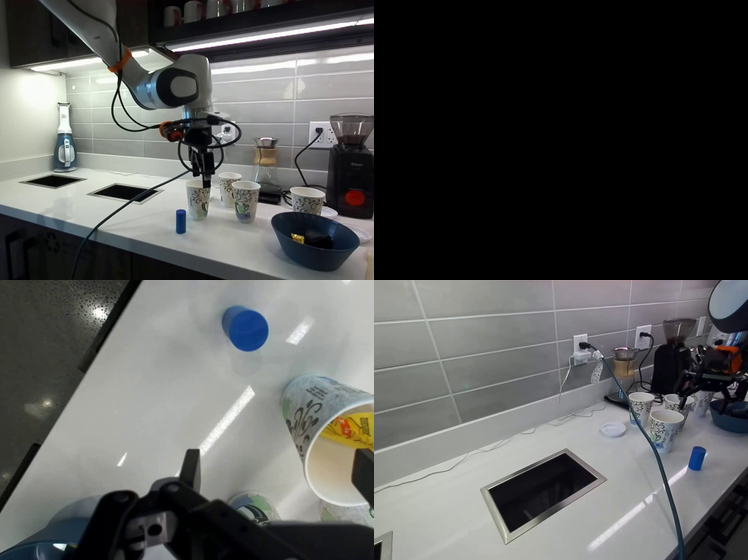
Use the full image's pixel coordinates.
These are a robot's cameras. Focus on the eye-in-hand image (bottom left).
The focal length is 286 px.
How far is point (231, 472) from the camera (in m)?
0.337
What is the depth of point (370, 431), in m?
0.250
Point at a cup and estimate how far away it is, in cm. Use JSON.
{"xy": [305, 412], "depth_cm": 22.7}
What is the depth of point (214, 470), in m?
0.333
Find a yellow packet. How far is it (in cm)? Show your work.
Position in the image: (360, 429)
Opposite edges: (348, 446), (355, 413)
Size in pixels = √((355 - 348)² + (446 - 413)²) = 34 px
True size ≈ 3.2 cm
Depth = focal length × true size / size in pixels = 286 × 3.2 / 34 = 26.9 cm
